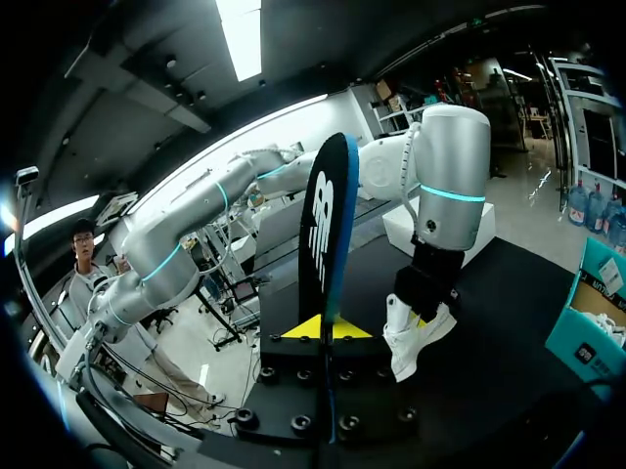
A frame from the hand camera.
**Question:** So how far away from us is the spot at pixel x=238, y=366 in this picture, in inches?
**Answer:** Roughly 60.4 in.

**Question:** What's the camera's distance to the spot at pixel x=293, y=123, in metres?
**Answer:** Roughly 4.158 m.

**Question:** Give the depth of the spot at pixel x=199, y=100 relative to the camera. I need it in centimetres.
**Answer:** Roughly 265.8 cm.

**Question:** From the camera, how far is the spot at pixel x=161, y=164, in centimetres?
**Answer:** Roughly 352.8 cm.

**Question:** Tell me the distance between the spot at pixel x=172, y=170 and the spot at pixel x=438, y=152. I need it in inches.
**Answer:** Roughly 211.1 in.

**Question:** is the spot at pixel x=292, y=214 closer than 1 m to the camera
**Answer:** No.

